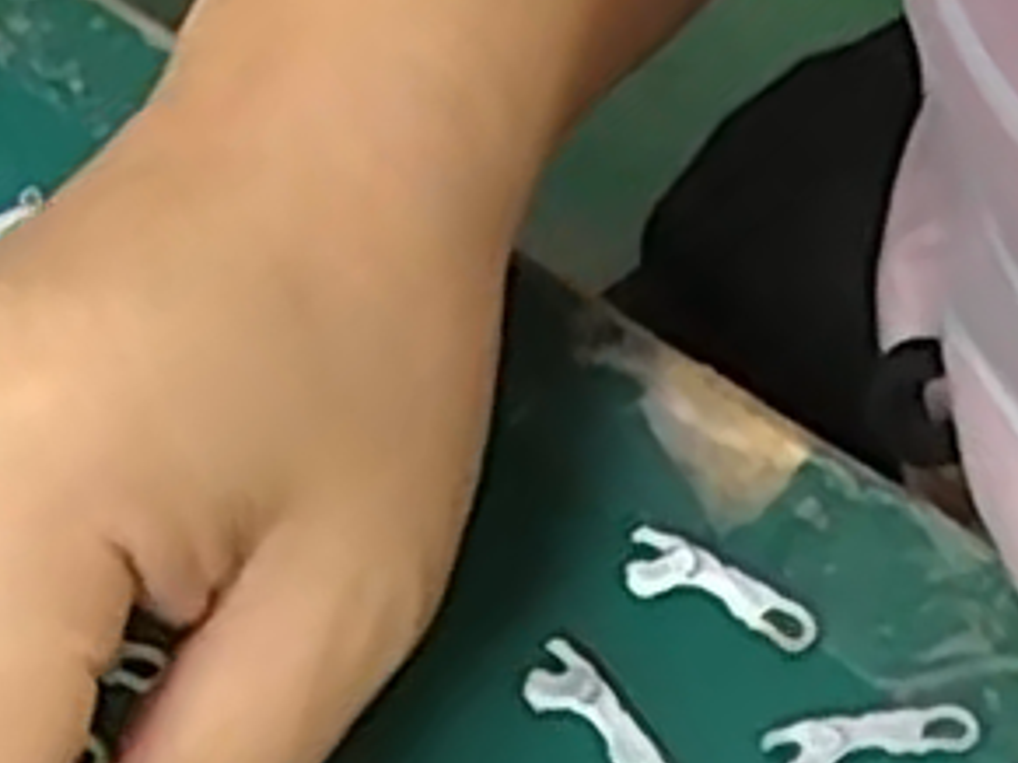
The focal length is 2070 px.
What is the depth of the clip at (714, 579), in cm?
29.3
